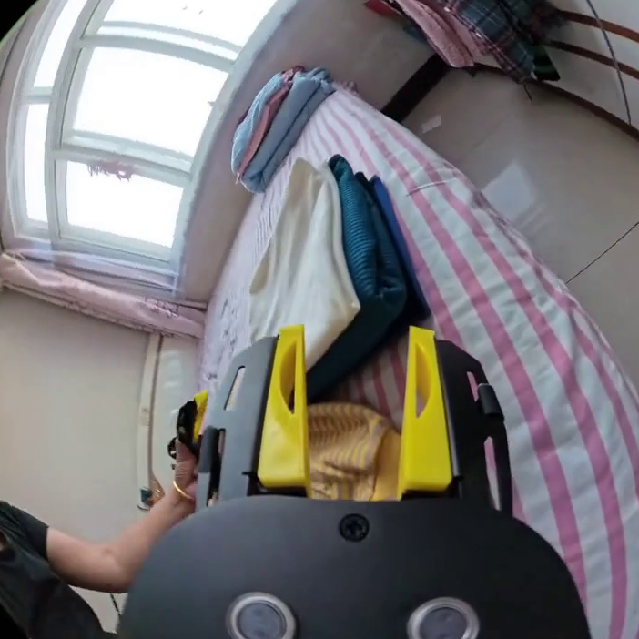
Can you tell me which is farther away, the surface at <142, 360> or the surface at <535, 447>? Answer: The surface at <142, 360> sits farther back.
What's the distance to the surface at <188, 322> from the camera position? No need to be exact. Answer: Close to 276 centimeters.
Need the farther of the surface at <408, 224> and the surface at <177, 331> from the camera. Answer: I think the surface at <177, 331>.
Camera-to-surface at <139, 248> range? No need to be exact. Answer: The depth is 246 centimeters.
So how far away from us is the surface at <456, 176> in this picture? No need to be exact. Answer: Estimated at 33 centimeters.
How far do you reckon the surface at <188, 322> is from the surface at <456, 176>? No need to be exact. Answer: Around 298 centimeters, point to point.
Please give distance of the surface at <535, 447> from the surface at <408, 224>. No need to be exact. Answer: roughly 34 centimeters
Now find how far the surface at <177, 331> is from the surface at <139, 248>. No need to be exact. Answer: About 103 centimeters apart.
